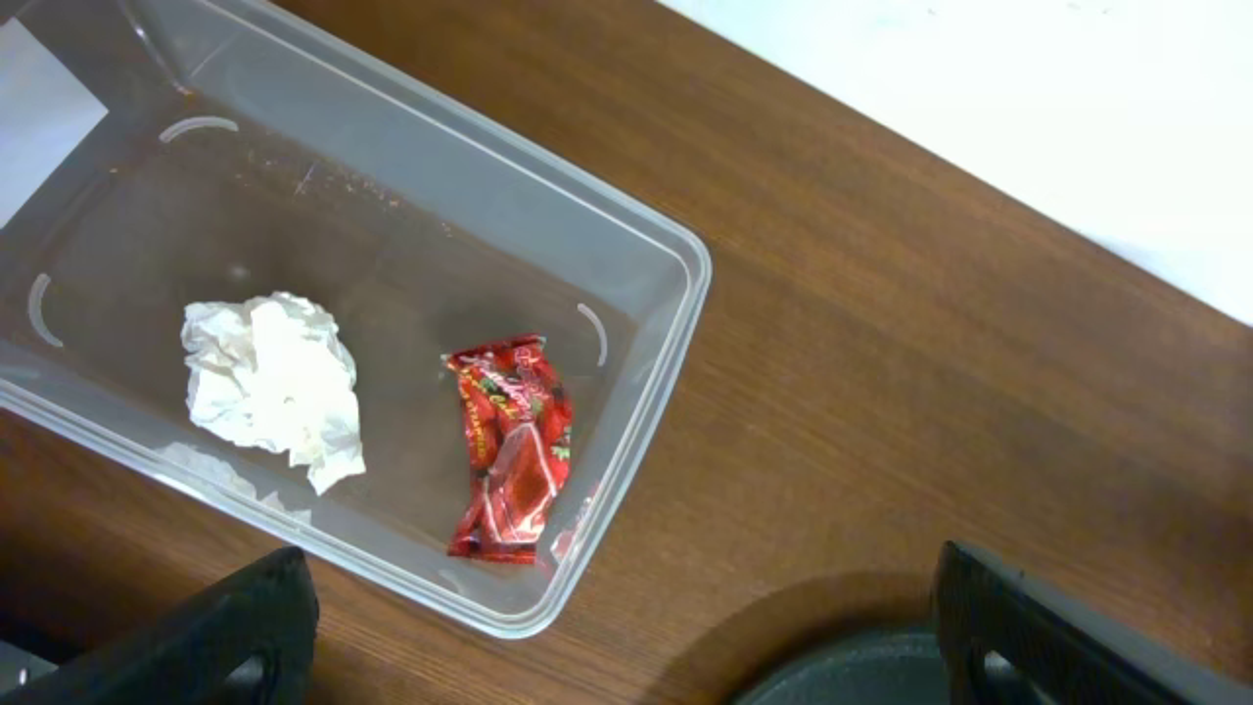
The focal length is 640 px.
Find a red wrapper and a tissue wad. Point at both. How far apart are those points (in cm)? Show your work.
Red wrapper: pixel (515, 402), depth ≈ 32.2 cm
Tissue wad: pixel (271, 398), depth ≈ 29.4 cm
Difference in the image plane ≈ 10.9 cm
Depth difference = 32.2 - 29.4 = 2.8 cm
Total distance = √(difference in the image plane² + depth difference²) = √(10.9² + 2.8²) = 11.3 cm
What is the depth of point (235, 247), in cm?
34.0
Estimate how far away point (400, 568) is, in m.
0.272
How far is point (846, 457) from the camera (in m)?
0.385
